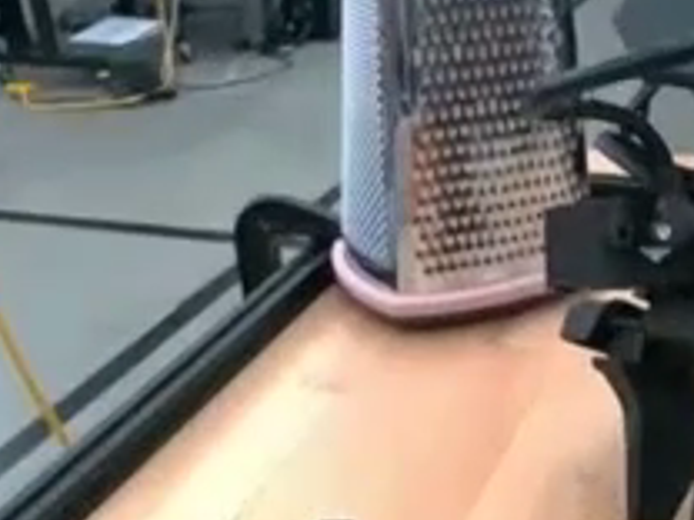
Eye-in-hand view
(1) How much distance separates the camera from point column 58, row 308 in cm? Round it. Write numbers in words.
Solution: two hundred seventy-one centimetres
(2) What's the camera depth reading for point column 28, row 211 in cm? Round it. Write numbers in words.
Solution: three hundred thirty-three centimetres
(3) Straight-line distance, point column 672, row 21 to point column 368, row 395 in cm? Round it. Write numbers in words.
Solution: twenty-seven centimetres
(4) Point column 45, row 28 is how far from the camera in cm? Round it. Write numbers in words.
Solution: four hundred sixty-three centimetres
